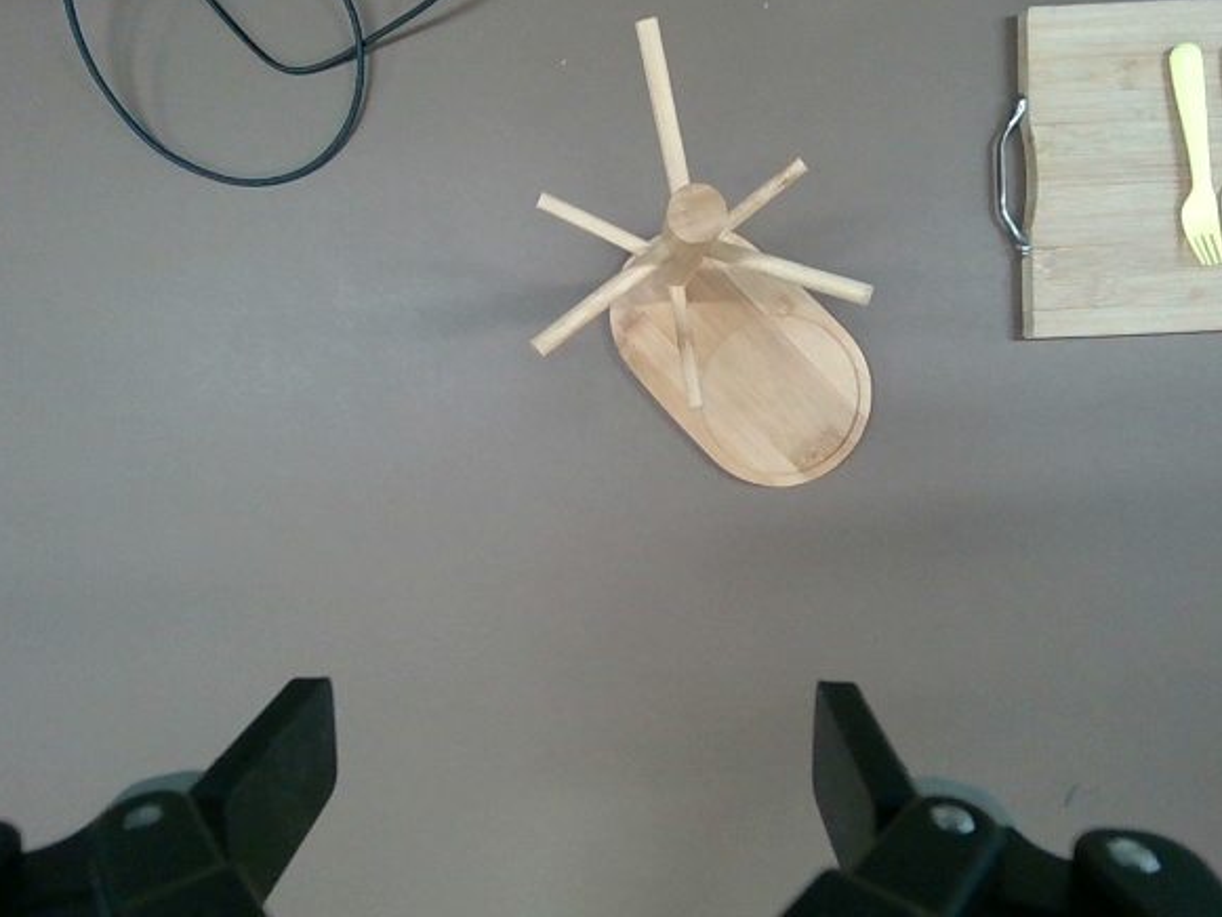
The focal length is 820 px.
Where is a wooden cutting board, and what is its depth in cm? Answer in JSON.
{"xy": [1153, 169], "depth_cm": 59.0}
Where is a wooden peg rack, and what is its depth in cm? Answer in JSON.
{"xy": [737, 327], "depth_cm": 60.7}
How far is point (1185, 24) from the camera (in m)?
0.583
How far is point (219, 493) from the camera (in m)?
0.629
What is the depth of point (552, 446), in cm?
62.5
